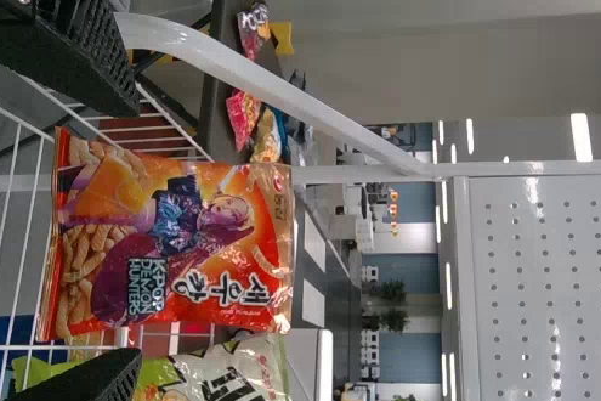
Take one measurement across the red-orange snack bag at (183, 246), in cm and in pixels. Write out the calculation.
Physical size ≈ 20.7 cm
Edge pixels: (51, 234), (291, 257)
Apparent size = √((291 − 51)² + (257 − 234)²) = 241 px
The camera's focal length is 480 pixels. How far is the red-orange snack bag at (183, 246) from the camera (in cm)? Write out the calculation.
Depth = focal length × physical size / apparent size = 480 × 20.7 / 241 = 41.2 cm
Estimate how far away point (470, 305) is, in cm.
45.3
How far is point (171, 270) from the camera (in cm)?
40.8
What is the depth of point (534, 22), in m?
1.80
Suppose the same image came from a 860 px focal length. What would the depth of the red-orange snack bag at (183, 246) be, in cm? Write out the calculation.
Depth = focal length × physical size / apparent size = 860 × 20.7 / 241 = 73.9 cm
